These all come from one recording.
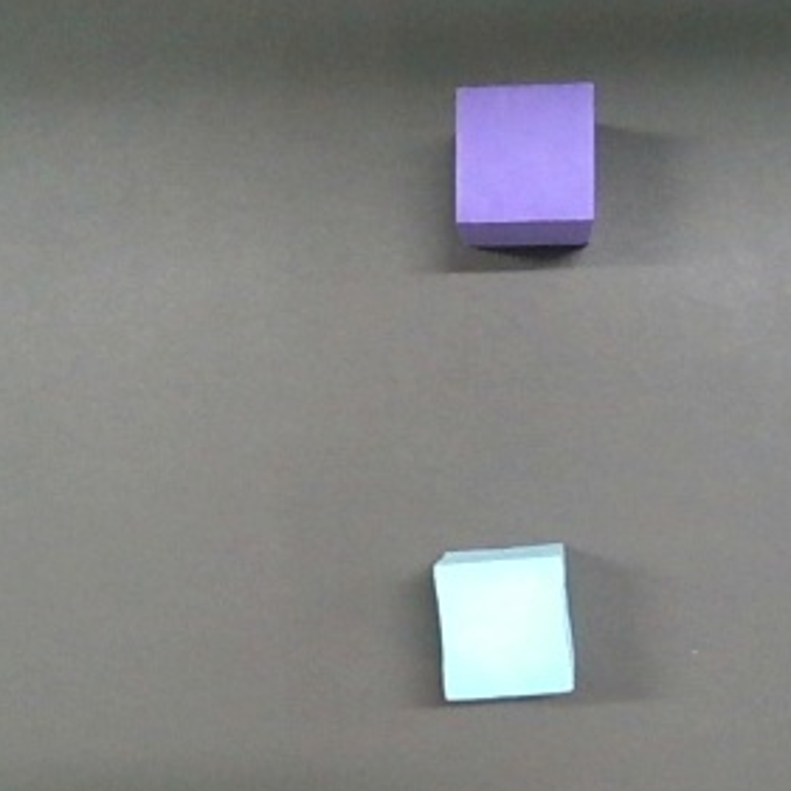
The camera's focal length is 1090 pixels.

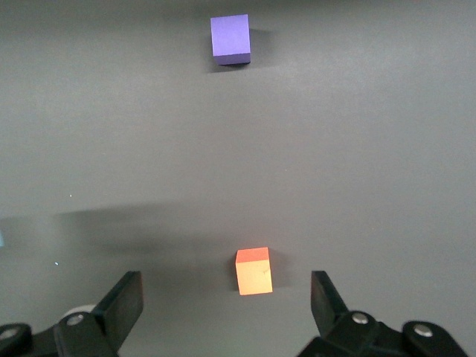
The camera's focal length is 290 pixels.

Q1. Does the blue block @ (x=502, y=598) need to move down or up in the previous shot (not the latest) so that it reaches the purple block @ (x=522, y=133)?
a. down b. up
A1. b.

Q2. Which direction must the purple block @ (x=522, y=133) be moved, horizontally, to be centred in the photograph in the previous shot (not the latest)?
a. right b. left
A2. b.

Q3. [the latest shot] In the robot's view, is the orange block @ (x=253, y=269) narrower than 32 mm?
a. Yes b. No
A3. b.

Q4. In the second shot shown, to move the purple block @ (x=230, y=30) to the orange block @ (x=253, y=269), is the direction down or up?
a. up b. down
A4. b.

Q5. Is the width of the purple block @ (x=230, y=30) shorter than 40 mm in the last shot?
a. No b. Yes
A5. a.

